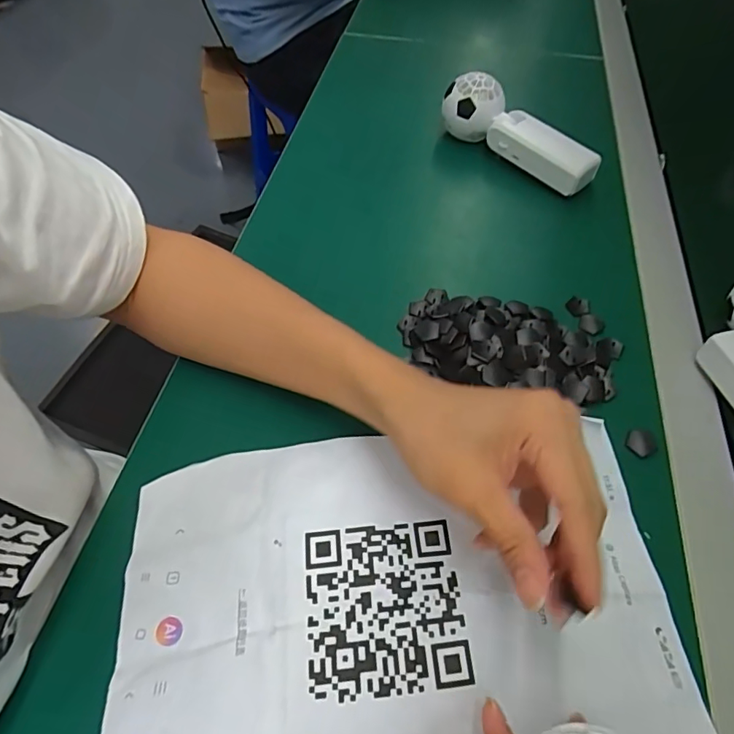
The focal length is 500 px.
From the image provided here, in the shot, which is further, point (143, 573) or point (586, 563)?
point (143, 573)

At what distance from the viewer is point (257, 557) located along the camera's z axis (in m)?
0.288

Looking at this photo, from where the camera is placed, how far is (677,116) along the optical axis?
2.713ft

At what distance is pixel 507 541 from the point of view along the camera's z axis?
0.220 m

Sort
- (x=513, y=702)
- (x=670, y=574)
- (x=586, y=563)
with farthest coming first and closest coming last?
(x=670, y=574) → (x=513, y=702) → (x=586, y=563)

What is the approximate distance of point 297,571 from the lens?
283 mm

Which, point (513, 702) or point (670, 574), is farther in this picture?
point (670, 574)

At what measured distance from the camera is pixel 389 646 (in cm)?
26.6

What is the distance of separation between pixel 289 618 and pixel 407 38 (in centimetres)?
68.8

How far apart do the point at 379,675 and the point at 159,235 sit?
30.4 centimetres

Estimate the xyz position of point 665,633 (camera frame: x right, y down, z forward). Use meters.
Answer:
(0.160, 0.143, 0.262)

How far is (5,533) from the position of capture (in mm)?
229

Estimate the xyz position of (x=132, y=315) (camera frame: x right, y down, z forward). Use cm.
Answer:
(-16.0, -3.6, 34.7)

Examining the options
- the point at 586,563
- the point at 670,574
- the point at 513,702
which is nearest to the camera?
the point at 586,563

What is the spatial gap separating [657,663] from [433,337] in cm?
23.2

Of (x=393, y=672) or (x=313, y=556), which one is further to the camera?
(x=313, y=556)

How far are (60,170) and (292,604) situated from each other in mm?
274

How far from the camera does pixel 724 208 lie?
51.4 cm

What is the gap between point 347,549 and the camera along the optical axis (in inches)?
11.37

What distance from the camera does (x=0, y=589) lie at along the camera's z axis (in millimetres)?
223

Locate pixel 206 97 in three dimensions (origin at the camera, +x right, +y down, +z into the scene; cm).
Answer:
(-51.2, -86.3, 159.3)

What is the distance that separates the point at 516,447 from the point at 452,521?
10.0 cm

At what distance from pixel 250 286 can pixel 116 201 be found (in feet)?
0.310
